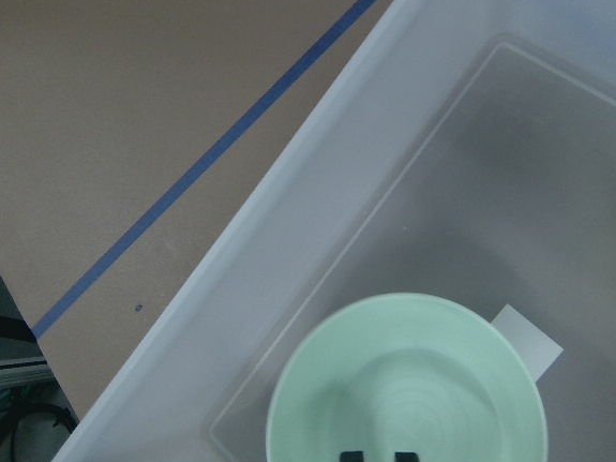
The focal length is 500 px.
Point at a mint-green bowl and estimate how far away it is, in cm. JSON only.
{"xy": [401, 371], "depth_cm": 23.8}
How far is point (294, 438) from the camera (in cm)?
22.0
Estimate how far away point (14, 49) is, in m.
0.403
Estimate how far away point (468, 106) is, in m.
0.287
